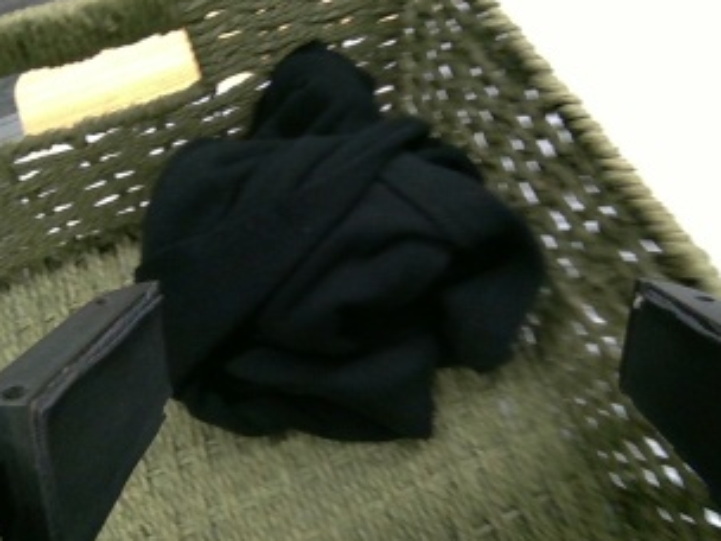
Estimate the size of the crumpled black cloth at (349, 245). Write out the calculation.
Physical size ≈ 12.1 cm
Edge pixels: (187, 408), (449, 146)
Apparent size = √((449 − 187)² + (408 − 146)²) = 371 px
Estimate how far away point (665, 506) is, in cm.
16.3
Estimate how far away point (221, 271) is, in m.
0.15
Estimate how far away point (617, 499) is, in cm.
19.2
